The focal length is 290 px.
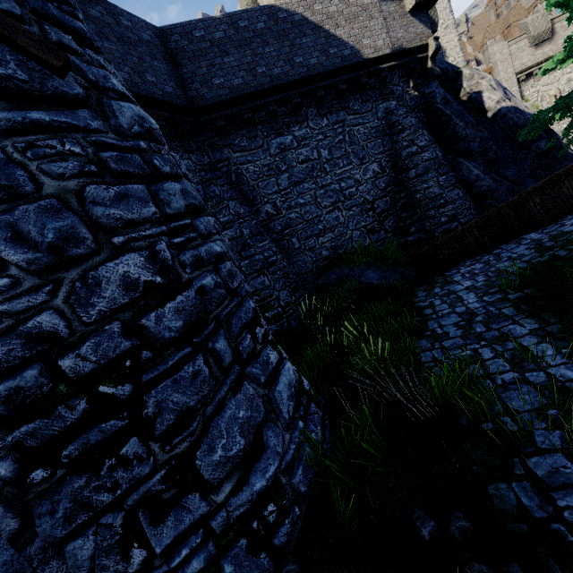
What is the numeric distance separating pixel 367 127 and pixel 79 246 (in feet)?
40.3

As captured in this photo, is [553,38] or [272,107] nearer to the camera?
[272,107]

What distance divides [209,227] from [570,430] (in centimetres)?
479

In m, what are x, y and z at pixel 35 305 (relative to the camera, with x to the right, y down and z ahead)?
(-1.97, 0.15, 2.24)

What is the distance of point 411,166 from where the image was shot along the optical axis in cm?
1173

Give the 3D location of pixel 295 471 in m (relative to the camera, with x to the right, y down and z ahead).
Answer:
(0.10, 2.24, 3.47)

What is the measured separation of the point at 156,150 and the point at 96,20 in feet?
22.2

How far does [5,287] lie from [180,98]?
9132 millimetres

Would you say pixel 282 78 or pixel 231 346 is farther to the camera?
pixel 282 78

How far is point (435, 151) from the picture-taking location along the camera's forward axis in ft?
38.0

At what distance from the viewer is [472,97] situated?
12.8 meters

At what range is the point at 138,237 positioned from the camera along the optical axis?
283 cm

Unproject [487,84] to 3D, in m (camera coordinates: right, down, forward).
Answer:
(8.77, -8.81, 12.50)

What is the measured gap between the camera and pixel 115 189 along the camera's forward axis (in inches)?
110

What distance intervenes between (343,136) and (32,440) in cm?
1247

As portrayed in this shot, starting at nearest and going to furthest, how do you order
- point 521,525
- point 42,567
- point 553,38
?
point 42,567, point 521,525, point 553,38

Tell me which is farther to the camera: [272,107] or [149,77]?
[272,107]

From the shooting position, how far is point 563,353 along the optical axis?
13.3 feet

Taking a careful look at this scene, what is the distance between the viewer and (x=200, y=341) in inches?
119

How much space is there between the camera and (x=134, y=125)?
343 cm

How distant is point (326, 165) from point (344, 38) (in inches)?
179

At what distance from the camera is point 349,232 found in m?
11.8

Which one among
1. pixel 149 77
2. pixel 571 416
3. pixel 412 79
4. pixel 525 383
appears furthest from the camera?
pixel 412 79
